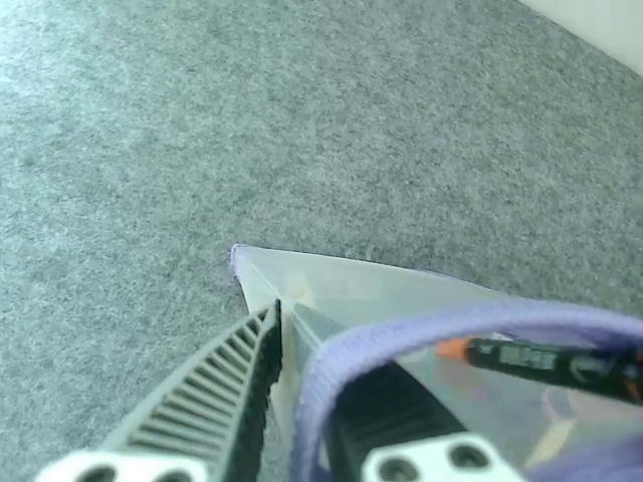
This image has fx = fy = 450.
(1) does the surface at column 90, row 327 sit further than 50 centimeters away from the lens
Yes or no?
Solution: no
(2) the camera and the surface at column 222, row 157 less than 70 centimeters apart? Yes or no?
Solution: yes
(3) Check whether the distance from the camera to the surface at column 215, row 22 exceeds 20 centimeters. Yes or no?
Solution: yes
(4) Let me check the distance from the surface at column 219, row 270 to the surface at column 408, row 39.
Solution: approx. 23.3 centimeters
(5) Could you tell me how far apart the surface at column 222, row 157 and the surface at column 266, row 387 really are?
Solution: approx. 20.9 centimeters
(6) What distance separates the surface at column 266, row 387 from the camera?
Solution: approx. 11.3 centimeters
